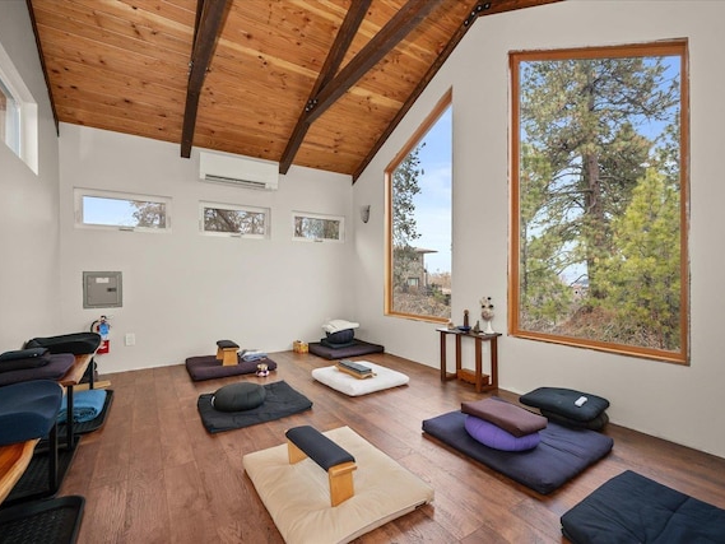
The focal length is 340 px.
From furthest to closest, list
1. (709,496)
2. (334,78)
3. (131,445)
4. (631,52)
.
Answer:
(334,78), (631,52), (131,445), (709,496)

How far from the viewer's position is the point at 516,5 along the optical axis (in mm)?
3360

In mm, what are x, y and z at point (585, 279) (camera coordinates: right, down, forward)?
(1905, 66, 3034)

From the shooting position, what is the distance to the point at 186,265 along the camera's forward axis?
433 cm

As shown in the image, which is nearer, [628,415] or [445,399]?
[628,415]

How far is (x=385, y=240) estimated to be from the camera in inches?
201

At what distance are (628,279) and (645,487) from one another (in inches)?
61.1

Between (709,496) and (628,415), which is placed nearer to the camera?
(709,496)

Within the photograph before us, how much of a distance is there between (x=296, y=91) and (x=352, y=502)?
4.18 metres

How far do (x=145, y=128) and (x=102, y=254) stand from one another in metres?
1.57

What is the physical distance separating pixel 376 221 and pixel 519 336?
2.71 m

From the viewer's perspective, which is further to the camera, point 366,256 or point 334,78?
point 366,256

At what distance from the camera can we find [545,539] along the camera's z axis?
4.99 feet

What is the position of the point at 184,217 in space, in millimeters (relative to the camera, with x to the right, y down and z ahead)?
(-2295, -702, 4319)

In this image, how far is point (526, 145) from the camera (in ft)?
11.2

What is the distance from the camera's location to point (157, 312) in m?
4.13

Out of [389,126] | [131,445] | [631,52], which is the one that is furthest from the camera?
[389,126]

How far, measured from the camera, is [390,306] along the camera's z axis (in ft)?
16.8

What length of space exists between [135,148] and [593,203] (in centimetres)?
489

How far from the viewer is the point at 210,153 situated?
4368mm

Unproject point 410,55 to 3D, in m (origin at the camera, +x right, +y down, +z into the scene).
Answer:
(0.56, -2.54, 4.06)

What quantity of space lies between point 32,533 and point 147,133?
4023 mm

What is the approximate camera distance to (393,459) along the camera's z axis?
2.13 meters
